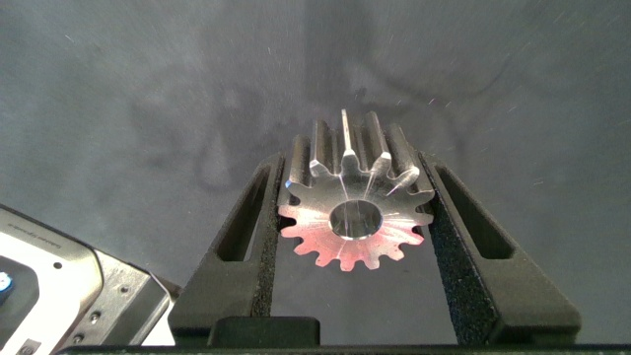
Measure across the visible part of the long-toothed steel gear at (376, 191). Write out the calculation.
Physical size ≈ 4.3 cm
Endpoints: (286, 188), (433, 194)
Size in pixels = √((433 - 286)² + (194 - 188)²) = 147 px
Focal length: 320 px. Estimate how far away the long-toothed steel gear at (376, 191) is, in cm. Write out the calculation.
Distance = focal length · physical size / size in pixels = 320 · 4.3 / 147 = 9.4 cm
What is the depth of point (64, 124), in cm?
17.3
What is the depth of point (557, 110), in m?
0.176
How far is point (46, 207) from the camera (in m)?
0.201
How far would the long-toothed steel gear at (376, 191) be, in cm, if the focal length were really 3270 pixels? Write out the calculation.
Distance = focal length · physical size / size in pixels = 3270 · 4.3 / 147 = 95.7 cm
